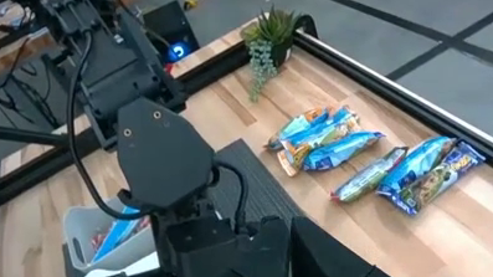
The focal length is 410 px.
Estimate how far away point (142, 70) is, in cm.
34.4
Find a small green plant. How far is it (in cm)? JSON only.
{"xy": [268, 34], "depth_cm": 80.7}
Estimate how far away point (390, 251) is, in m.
0.485
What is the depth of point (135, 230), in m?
0.588
